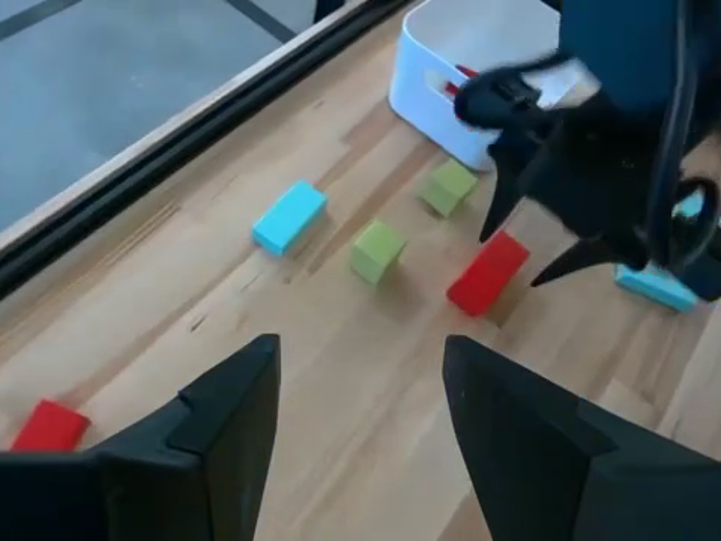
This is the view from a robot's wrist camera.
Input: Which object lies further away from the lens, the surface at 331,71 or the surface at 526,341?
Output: The surface at 331,71
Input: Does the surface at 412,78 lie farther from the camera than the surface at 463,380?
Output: Yes
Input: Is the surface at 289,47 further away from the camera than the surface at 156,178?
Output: Yes
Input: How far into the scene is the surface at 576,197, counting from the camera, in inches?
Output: 9.5 inches
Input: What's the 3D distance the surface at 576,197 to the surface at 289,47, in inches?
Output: 12.5 inches
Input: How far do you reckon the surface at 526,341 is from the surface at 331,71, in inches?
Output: 11.7 inches
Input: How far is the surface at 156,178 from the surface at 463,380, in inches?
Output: 13.0 inches
